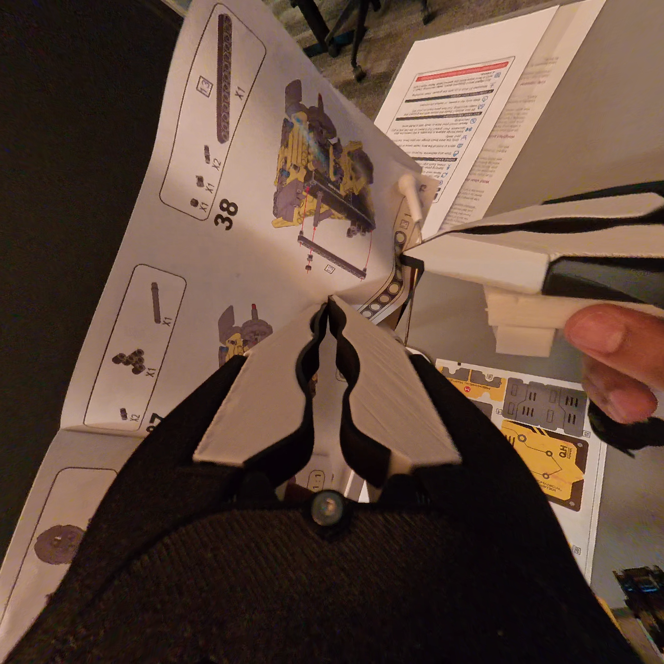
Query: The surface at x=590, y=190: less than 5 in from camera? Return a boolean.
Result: False
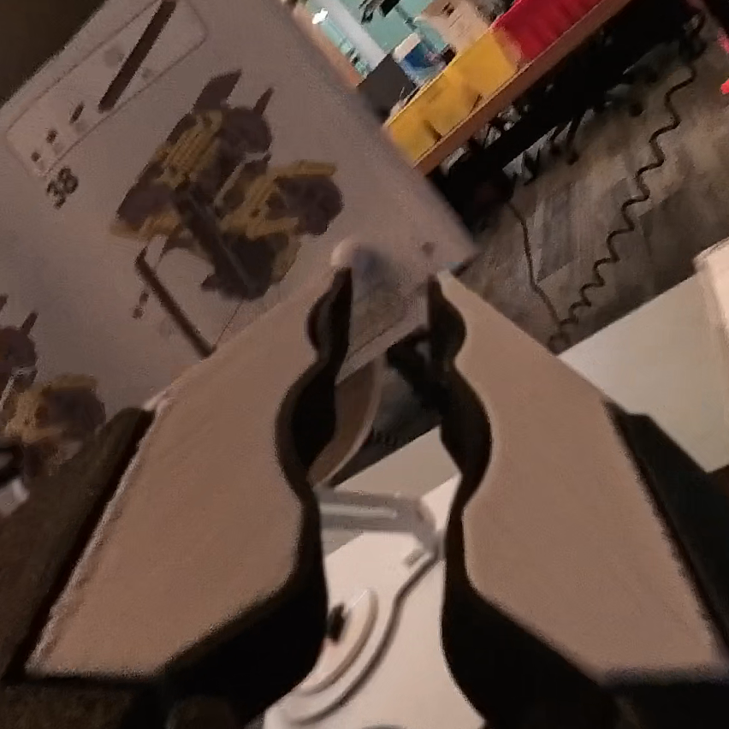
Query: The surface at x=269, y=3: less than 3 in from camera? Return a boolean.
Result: False
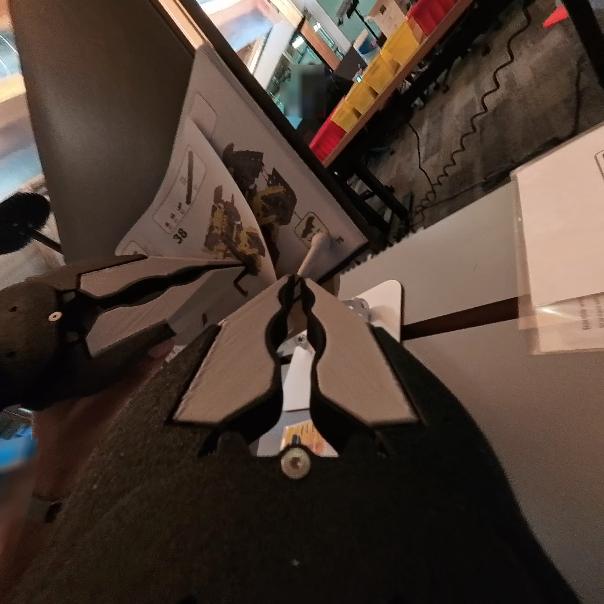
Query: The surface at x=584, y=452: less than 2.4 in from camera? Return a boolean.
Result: False
